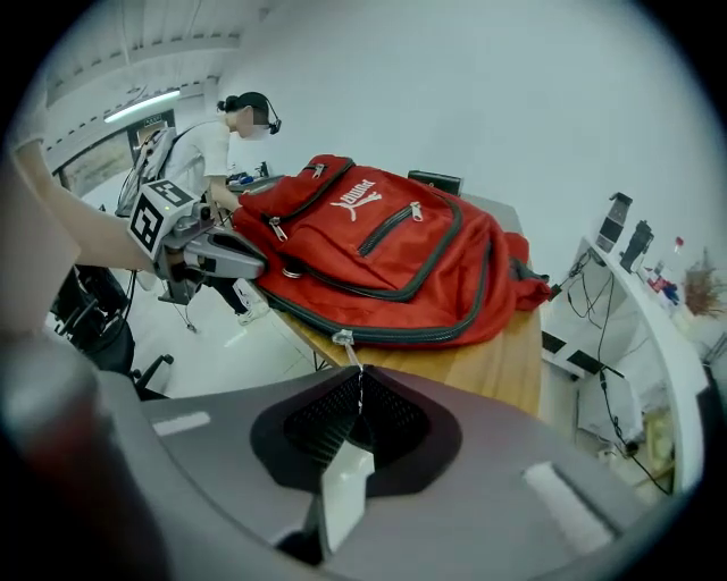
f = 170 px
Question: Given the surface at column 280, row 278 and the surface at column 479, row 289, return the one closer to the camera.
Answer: surface at column 479, row 289

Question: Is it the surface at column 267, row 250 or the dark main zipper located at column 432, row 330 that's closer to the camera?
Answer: dark main zipper located at column 432, row 330

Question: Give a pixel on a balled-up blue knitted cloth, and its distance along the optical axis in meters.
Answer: no balled-up blue knitted cloth in view

